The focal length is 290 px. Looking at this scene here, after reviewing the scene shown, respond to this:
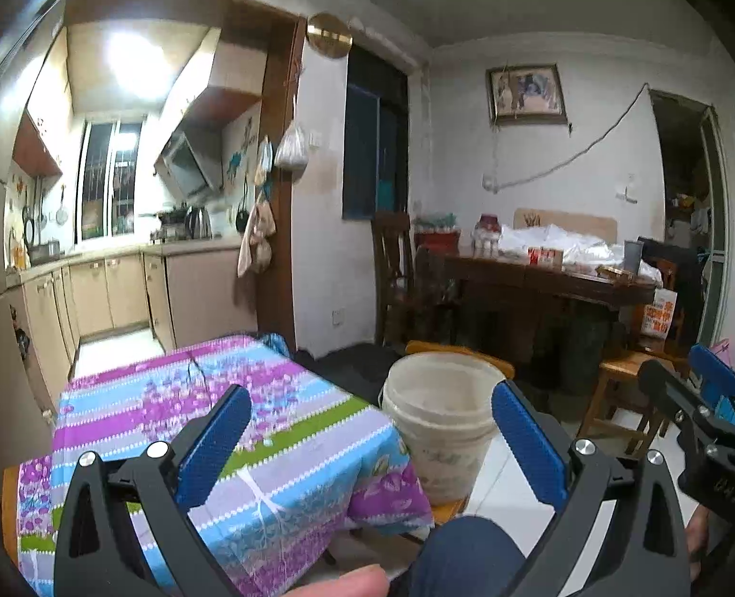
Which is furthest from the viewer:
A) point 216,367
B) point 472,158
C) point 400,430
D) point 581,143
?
point 472,158

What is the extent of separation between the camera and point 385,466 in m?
0.405

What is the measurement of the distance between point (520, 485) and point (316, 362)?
3.638 feet

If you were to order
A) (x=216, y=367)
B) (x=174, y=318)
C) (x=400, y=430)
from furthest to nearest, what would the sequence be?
(x=174, y=318), (x=216, y=367), (x=400, y=430)

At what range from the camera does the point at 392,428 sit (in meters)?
0.431

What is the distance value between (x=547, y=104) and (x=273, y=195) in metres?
1.921

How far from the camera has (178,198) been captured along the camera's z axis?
2565mm

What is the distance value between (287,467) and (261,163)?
1339mm

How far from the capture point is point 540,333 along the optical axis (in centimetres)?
117.0

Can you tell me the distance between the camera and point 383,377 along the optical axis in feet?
4.401

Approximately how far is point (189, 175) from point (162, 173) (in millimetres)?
968

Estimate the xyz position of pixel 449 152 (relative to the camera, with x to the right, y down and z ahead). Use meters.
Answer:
(0.645, -1.164, 2.055)

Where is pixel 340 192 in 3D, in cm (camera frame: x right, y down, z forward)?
(-15.3, -58.8, 154.1)

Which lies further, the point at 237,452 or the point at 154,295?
the point at 154,295

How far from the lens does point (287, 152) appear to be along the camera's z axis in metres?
1.173

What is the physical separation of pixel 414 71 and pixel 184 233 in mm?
2219

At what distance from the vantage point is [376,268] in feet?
6.113

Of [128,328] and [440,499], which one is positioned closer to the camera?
[440,499]

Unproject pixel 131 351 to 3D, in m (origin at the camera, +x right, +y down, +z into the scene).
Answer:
(-1.840, 0.399, 1.699)

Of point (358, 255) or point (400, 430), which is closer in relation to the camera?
point (400, 430)

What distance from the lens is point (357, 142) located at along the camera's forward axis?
66.19 inches

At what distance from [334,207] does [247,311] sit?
74.8cm

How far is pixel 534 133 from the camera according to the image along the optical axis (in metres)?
1.563
